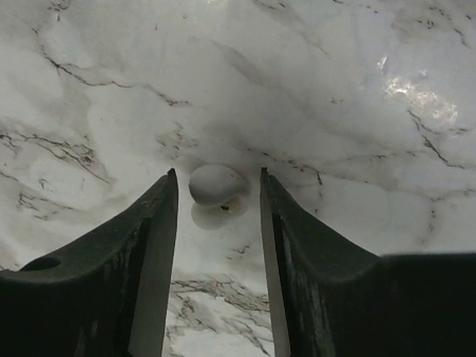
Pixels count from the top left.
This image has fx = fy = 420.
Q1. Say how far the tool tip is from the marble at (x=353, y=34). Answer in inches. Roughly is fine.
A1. About 3 inches

